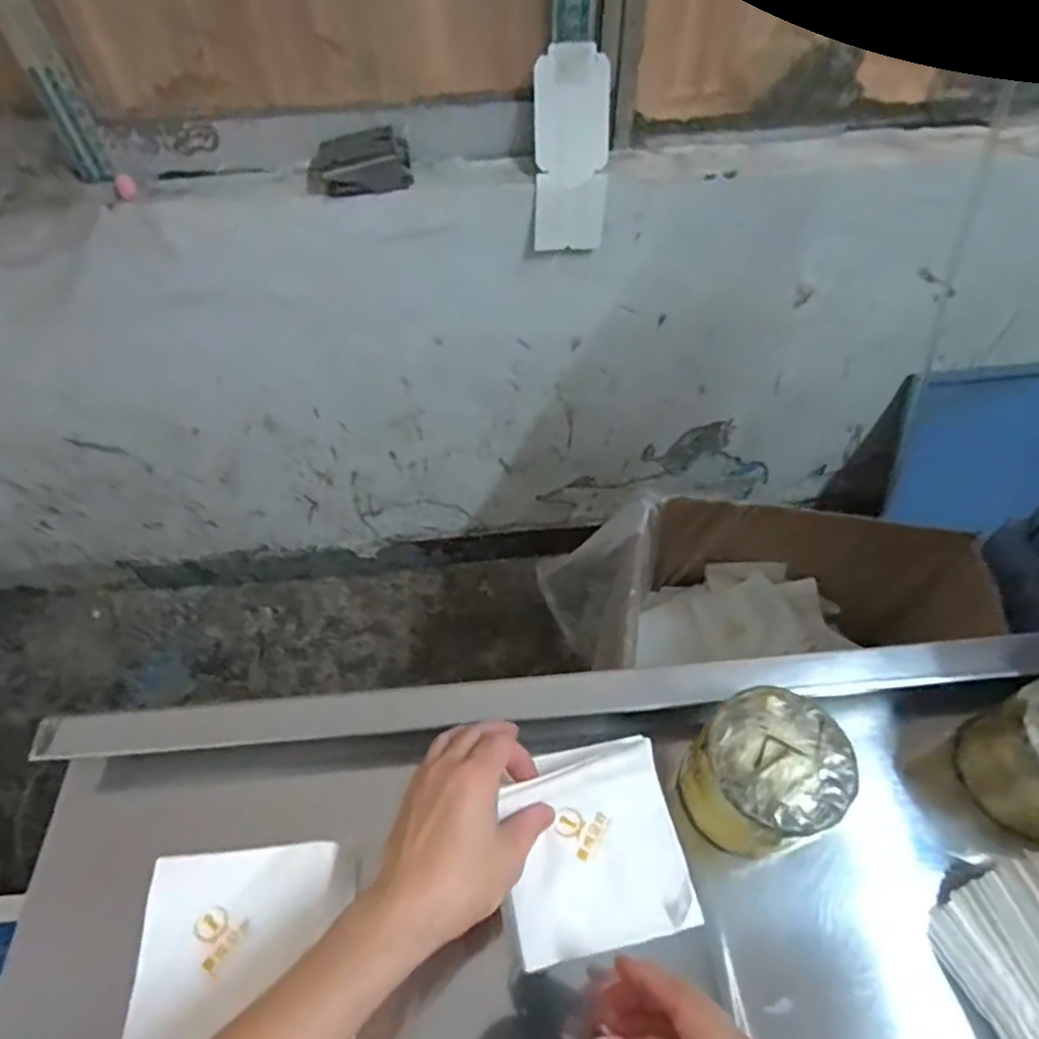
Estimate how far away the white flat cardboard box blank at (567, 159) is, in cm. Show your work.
Edge pixels: (571, 41), (571, 251)
True span ≈ 30.4 cm
Span in the image = 251 − 41 = 210 px
Focal length ≈ 640 px
Distance = focal length × true span / span in the image = 640 × 30.4 / 210 = 92.6 cm
